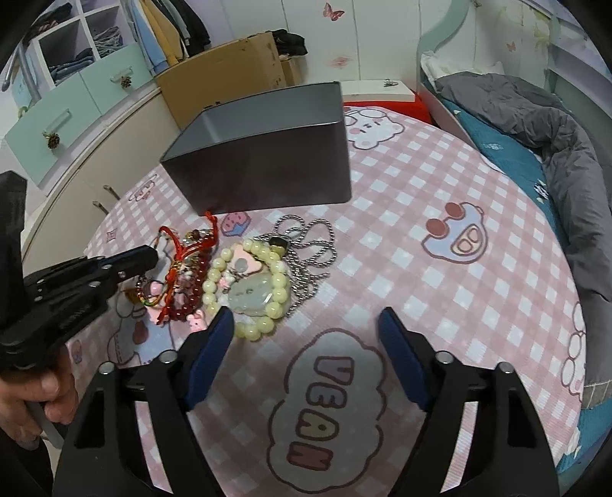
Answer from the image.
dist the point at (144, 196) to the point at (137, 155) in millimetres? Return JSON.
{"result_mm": 635}
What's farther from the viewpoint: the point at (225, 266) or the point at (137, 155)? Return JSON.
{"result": "point at (137, 155)"}
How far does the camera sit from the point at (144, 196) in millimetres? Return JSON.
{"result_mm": 255}
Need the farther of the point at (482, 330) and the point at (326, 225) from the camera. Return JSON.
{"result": "point at (326, 225)"}
